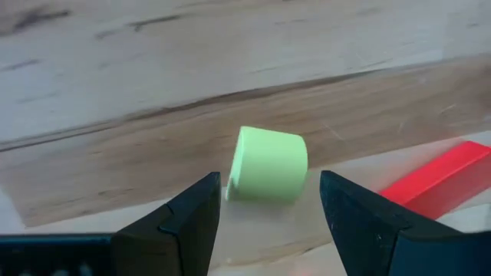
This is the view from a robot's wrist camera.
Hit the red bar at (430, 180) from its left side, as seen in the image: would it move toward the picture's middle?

no

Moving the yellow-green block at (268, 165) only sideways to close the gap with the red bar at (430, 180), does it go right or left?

right

